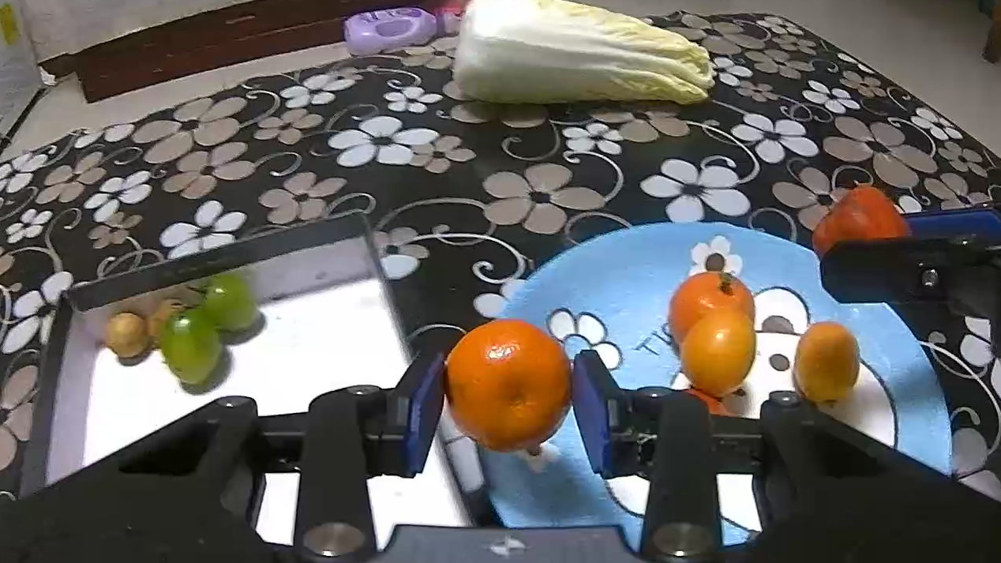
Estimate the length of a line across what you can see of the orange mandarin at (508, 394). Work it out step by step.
True span: about 3.7 cm
Endpoints: (508, 320), (508, 452)
Apparent span = 452 - 320 = 132 px
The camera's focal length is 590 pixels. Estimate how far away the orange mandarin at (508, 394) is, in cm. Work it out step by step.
Depth = focal length * true span / apparent span = 590 * 3.7 / 132 = 16.5 cm
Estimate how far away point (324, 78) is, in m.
0.497
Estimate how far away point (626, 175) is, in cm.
38.1
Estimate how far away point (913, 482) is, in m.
0.060
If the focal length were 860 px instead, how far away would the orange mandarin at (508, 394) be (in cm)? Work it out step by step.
Depth = focal length * true span / apparent span = 860 * 3.7 / 132 = 24.1 cm
